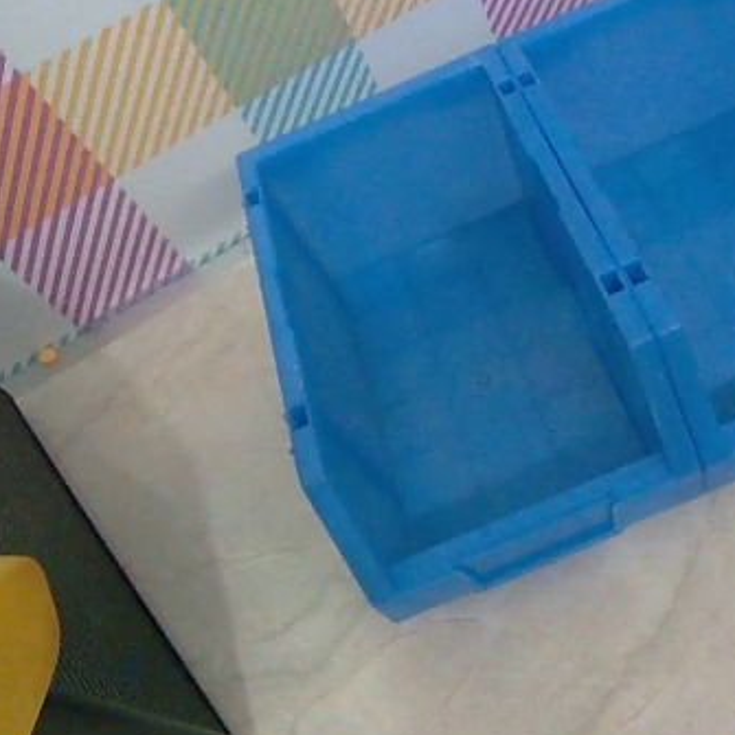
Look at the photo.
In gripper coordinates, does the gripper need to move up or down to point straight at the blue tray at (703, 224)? down
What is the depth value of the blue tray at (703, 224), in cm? about 49.1 cm
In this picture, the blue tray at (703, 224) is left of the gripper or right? right
